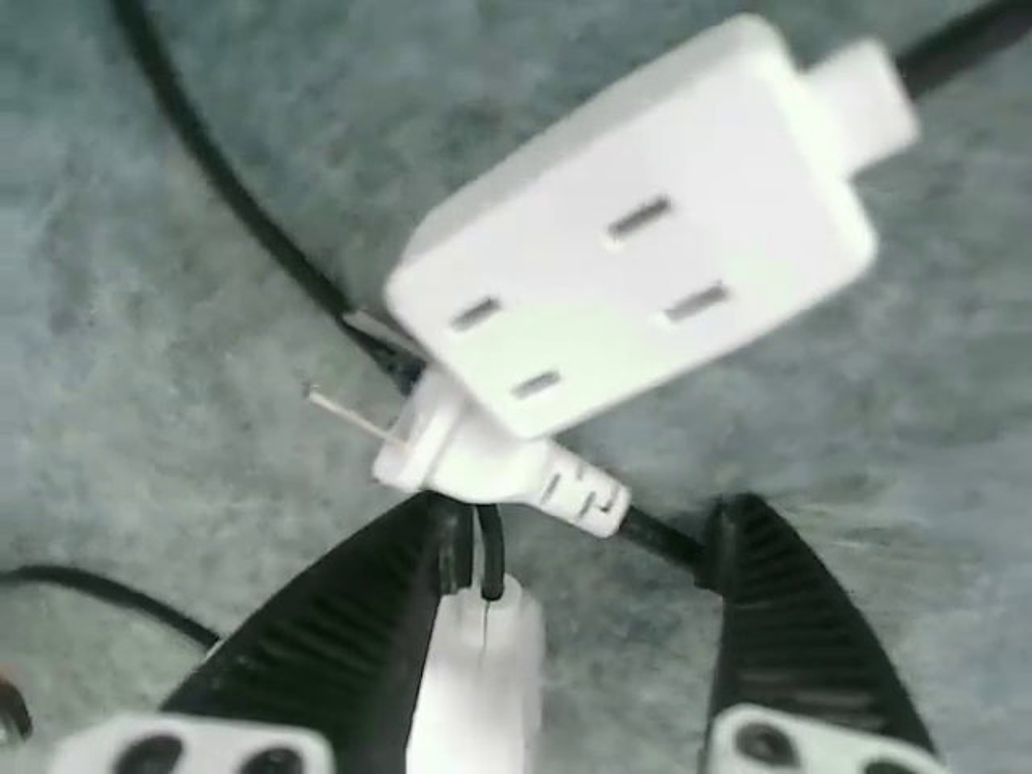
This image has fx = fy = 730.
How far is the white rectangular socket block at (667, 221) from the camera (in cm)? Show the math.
True size ≈ 5.4 cm
Edges: (436, 359), (899, 84)
Size in pixels = √((899 − 436)² + (359 − 84)²) = 539 px
Depth = focal length × true size ÷ size in pixels = 730 × 5.4 ÷ 539 = 7.3 cm
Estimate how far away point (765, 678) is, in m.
0.085
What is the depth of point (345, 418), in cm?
11.9
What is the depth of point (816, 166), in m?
0.066
